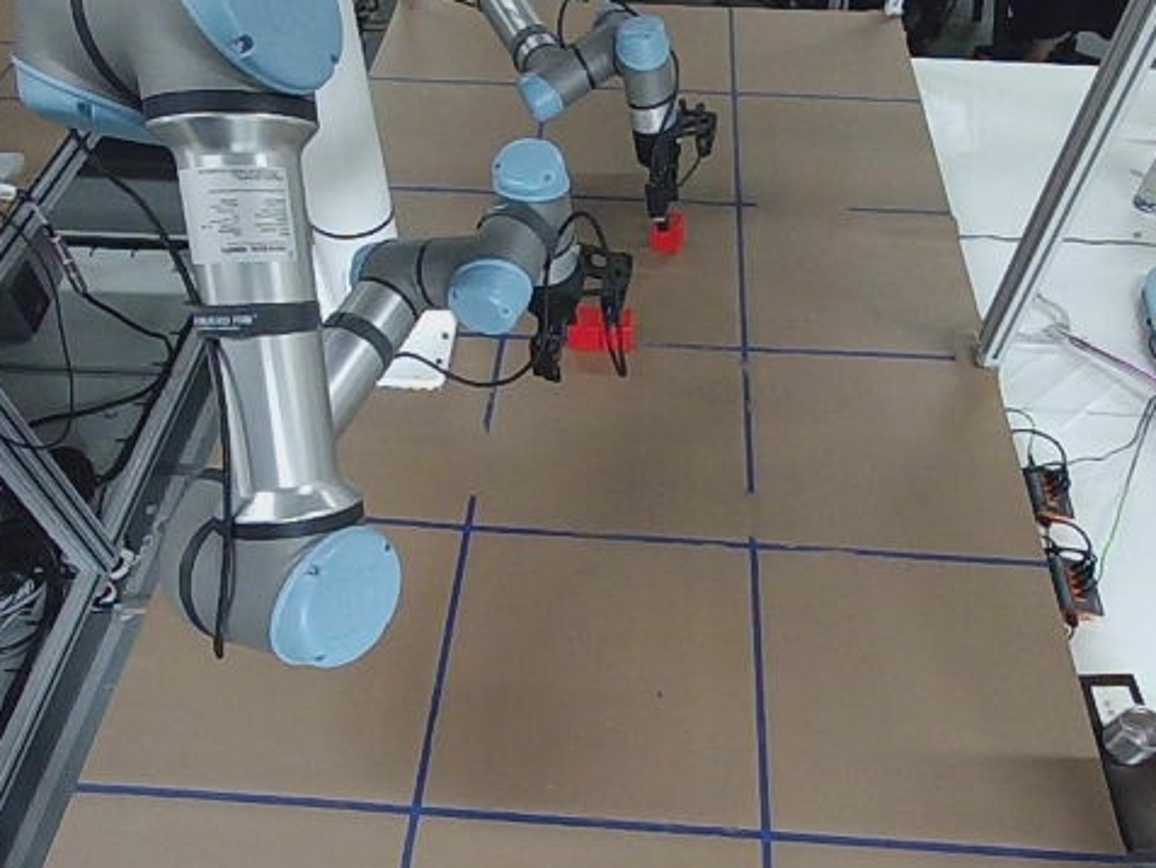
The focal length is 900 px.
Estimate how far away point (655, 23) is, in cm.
132.5
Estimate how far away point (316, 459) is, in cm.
68.7
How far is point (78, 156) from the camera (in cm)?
191.0
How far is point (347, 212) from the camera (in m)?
1.243
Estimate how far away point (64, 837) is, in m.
1.004
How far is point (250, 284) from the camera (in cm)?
63.3
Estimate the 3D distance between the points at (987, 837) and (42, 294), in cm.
276.1
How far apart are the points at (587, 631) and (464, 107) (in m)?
1.300
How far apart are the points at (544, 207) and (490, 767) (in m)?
0.623
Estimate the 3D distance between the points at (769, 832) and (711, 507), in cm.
46.6
